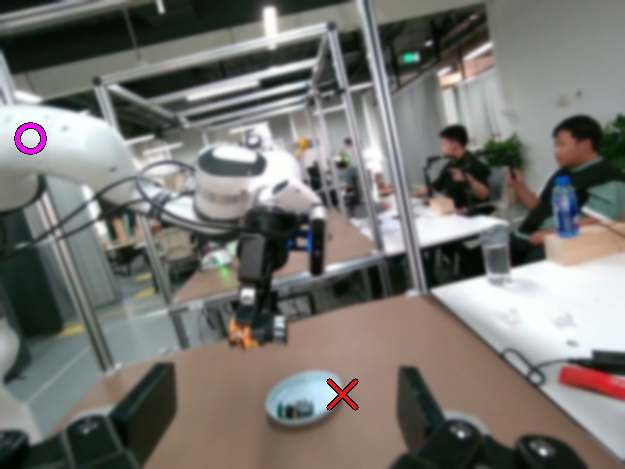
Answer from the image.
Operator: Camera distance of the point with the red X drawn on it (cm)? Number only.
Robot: 90.2
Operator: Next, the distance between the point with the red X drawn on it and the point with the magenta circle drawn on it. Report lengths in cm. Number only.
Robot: 78.8
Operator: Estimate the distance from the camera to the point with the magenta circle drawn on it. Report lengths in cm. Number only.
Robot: 50.5
